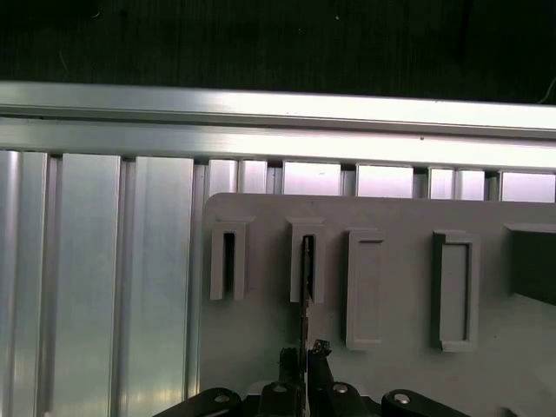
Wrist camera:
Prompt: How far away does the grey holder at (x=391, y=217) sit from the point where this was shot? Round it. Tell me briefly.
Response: The distance between the lens and the grey holder at (x=391, y=217) is 18 cm.

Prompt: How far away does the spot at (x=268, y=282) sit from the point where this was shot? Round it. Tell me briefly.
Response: The distance between the lens and the spot at (x=268, y=282) is 18 cm.

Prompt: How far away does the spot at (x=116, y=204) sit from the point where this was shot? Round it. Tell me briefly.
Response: The distance between the lens and the spot at (x=116, y=204) is 18 cm.

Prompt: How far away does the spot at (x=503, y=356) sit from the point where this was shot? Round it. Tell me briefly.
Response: The distance between the lens and the spot at (x=503, y=356) is 18 cm.

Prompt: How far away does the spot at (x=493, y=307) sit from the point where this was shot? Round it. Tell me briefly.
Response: The distance between the lens and the spot at (x=493, y=307) is 18 cm.

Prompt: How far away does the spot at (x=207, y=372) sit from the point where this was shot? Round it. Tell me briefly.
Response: The distance between the lens and the spot at (x=207, y=372) is 18 cm.

